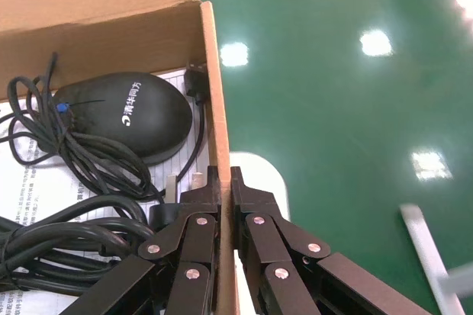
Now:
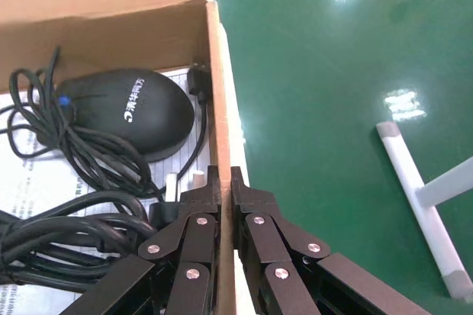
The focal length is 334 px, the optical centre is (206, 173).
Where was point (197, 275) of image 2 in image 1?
on the gripper
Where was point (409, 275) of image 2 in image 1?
out of view
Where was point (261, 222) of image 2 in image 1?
on the gripper
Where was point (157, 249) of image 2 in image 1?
on the gripper
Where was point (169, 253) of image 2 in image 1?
on the gripper
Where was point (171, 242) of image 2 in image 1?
on the gripper
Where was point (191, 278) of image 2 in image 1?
on the gripper
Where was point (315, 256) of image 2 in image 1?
on the gripper
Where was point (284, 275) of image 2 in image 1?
on the gripper
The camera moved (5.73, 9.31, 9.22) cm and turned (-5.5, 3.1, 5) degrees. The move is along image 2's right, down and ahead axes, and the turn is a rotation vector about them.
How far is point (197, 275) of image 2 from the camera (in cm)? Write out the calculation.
Same point in image 1: it moves with the camera, so can't triangulate
Depth ≈ 8.7 cm
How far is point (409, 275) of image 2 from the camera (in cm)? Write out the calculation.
Same point in image 1: out of view, so can't triangulate
Depth ≈ 78.1 cm
